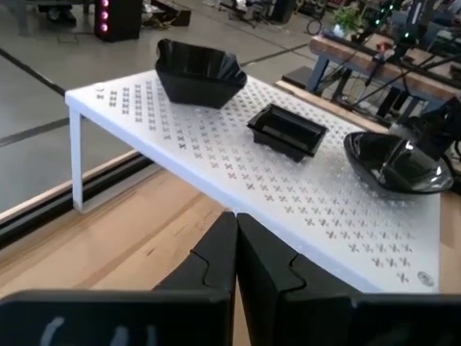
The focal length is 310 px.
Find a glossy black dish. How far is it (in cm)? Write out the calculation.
Location: (392, 164)
Edges: (345, 149), (453, 181)
Size in pixels = sqrt((453 - 345)^2 + (181 - 149)^2) = 113 px
Real size ≈ 8.9 cm
Depth = focal length * real size / size in pixels = 310 * 8.9 / 113 = 24.4 cm
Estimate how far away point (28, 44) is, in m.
2.70
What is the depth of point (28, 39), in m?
2.77
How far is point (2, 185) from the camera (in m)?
1.42
